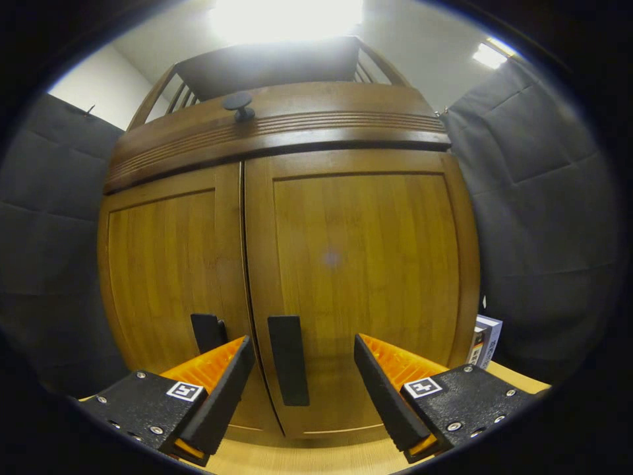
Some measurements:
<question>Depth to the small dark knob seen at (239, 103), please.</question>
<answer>About 0.195m.</answer>
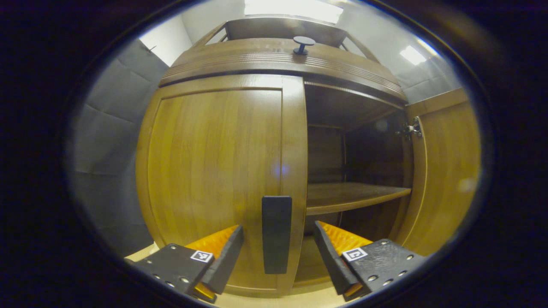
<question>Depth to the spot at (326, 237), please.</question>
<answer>About 0.103m.</answer>
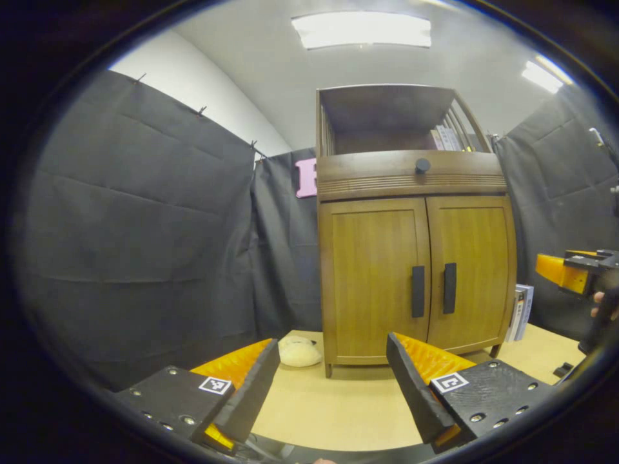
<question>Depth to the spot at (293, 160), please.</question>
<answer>About 1.586m.</answer>
